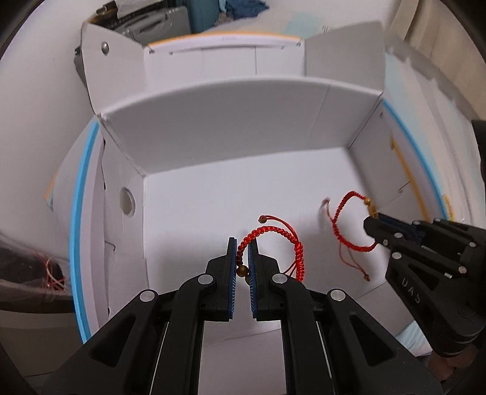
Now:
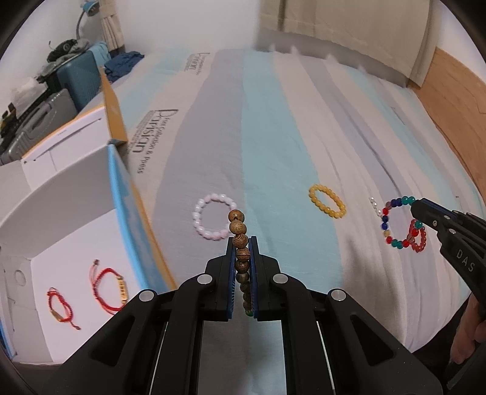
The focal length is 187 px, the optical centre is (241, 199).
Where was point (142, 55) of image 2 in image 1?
[267, 6]
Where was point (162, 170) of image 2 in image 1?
hidden
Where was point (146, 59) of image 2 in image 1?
[272, 12]
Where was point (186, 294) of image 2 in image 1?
on the gripper
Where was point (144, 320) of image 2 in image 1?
on the gripper
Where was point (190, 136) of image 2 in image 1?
hidden
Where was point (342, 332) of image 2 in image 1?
on the gripper
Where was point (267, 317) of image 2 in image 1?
on the gripper
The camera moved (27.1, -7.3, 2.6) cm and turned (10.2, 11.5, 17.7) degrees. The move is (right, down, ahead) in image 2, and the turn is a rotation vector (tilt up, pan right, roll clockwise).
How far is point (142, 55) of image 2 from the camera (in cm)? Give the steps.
Match in image 1: (267, 6)
Lens distortion: too large to triangulate
Depth by eye ≈ 73.4 cm
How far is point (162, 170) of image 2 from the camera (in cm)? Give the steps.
Match in image 1: hidden, so can't triangulate
Depth by eye ≈ 31.8 cm
